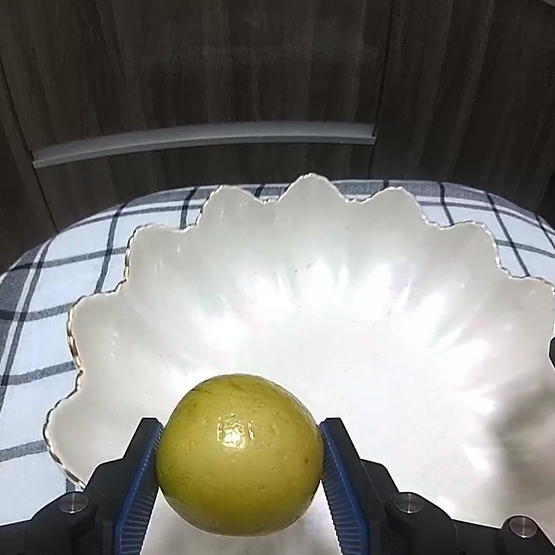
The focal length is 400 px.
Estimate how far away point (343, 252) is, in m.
0.273
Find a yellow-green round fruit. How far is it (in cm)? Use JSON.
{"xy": [239, 459], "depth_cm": 9.4}
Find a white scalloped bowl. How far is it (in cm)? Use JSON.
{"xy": [394, 321], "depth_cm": 26.2}
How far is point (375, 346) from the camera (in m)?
0.250
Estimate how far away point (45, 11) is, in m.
0.390
